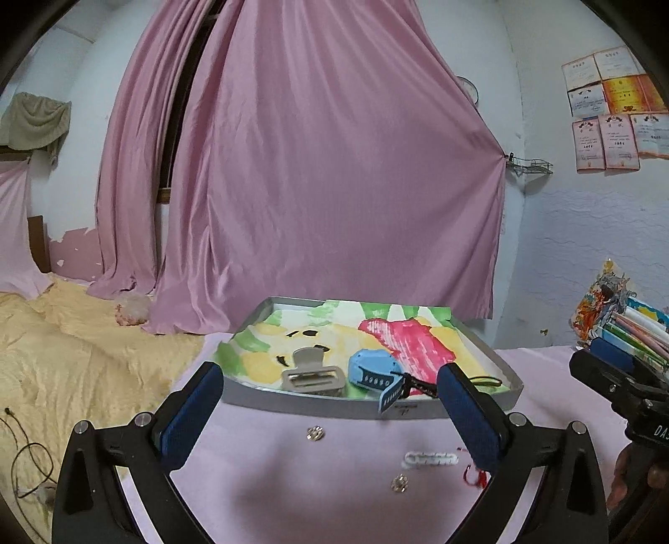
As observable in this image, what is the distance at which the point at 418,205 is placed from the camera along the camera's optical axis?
1042mm

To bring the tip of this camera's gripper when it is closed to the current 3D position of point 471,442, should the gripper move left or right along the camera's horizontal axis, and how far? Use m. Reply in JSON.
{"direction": "right", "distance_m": 0.050}

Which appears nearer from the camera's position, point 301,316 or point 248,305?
point 301,316

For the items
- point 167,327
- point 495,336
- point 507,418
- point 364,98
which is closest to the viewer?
point 507,418

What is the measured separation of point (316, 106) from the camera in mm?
922

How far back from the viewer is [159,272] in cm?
112.3

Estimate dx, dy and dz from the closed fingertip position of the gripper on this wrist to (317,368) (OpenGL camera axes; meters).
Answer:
(-0.014, -0.044, -0.124)

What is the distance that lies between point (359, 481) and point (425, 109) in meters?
1.297

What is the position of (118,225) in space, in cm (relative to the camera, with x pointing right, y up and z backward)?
(-128.2, 39.7, -112.1)

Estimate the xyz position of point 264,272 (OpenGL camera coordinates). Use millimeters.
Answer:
(-260, 76, -982)

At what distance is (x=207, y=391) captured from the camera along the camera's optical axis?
0.090 meters

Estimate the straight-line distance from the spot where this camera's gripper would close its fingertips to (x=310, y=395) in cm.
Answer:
10.4

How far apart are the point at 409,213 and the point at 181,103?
1318 millimetres

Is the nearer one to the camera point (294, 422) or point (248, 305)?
point (294, 422)

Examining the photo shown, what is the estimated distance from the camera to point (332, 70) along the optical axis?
2.840ft

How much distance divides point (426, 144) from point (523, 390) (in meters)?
1.069

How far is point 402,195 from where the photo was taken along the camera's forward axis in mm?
1029

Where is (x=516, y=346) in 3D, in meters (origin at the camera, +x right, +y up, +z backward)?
(1.059, -0.313, -1.175)

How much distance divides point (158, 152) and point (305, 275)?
3.358ft

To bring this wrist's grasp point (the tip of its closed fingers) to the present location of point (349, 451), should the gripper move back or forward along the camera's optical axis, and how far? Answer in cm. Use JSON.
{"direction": "forward", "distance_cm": 6.1}

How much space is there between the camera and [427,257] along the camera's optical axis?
1095 millimetres

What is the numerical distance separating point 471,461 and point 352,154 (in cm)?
109.1

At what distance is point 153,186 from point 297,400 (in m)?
1.346

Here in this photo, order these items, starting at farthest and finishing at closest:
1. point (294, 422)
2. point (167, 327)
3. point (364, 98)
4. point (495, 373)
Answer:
point (364, 98)
point (167, 327)
point (495, 373)
point (294, 422)

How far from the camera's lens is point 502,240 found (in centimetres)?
118.9

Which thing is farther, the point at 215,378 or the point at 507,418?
the point at 215,378

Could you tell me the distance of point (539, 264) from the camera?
1049 millimetres
